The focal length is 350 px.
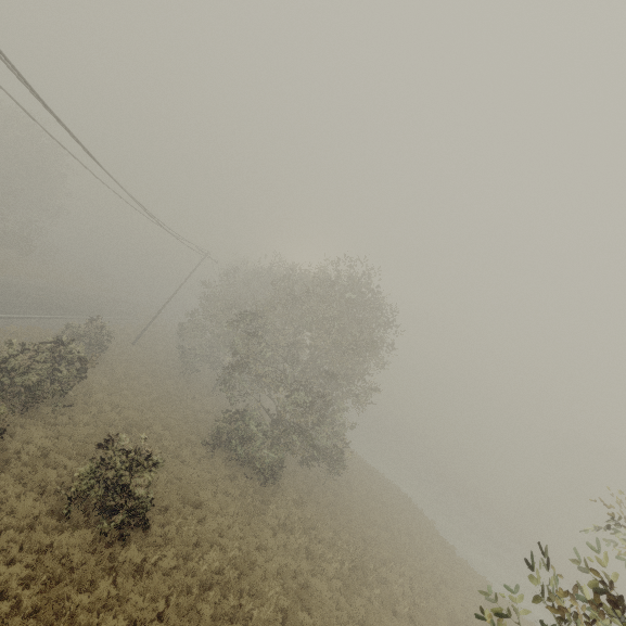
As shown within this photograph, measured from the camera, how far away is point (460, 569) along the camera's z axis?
2441 centimetres

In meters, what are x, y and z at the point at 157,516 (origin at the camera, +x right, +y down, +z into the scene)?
(-5.91, 7.79, 13.66)

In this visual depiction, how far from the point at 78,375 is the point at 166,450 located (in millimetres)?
5717

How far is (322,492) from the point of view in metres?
24.8

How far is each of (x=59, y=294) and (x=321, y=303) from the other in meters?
32.2

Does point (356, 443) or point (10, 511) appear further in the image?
point (356, 443)

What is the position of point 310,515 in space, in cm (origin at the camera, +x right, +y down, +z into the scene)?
(-9, 1122, 1957)

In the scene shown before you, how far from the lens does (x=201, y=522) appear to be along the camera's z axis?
15046 mm

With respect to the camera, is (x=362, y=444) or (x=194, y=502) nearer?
(x=194, y=502)

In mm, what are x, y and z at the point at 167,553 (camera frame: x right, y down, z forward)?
(-4883, 8111, 12074)

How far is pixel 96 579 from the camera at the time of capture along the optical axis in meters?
9.89

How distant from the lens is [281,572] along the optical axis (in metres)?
14.4

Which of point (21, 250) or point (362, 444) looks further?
point (362, 444)

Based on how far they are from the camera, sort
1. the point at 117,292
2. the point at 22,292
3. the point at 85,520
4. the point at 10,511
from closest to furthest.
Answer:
1. the point at 10,511
2. the point at 85,520
3. the point at 22,292
4. the point at 117,292

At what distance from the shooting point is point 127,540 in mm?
11796

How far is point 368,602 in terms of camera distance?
15.5m

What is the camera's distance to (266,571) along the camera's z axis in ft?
45.0

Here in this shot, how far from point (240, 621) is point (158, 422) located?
12629 mm

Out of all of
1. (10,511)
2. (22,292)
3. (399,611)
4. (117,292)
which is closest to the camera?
(10,511)
